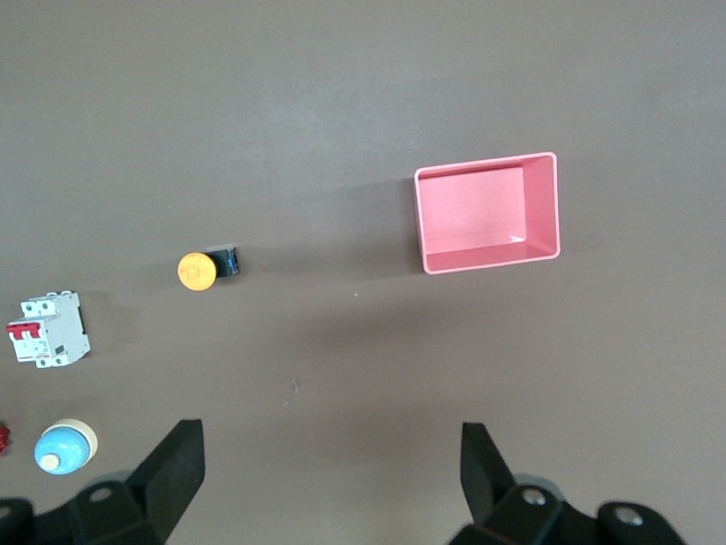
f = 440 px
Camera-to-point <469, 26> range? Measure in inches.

18.8 in

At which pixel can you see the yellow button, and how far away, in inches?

<200, 269>, 17.4 in

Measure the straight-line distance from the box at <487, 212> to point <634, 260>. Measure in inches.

7.8 in

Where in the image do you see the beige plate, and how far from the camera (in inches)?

I can't answer that: there isn't a beige plate in the photo.

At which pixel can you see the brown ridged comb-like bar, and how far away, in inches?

I don't see any brown ridged comb-like bar in this image.

